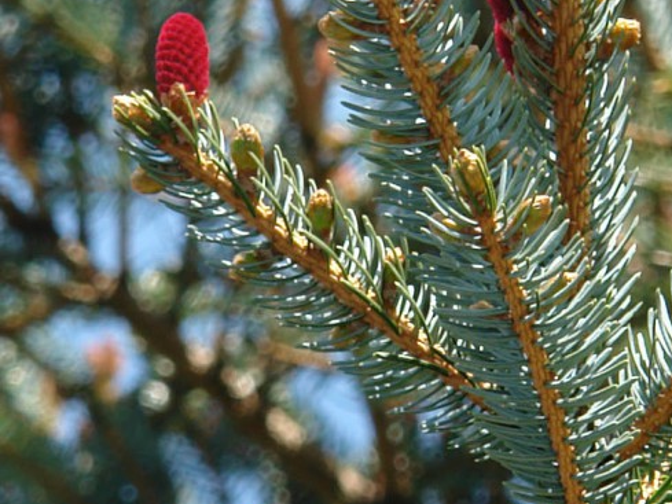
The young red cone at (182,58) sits sixty-two centimetres from the camera.
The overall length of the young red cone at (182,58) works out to two centimetres.
